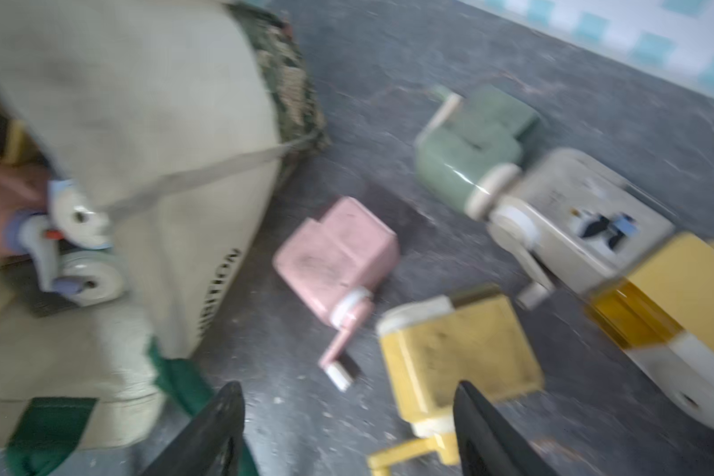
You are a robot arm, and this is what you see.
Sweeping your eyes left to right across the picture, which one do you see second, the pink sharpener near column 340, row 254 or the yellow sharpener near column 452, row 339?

the yellow sharpener

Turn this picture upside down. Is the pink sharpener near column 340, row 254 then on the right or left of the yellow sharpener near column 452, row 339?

right

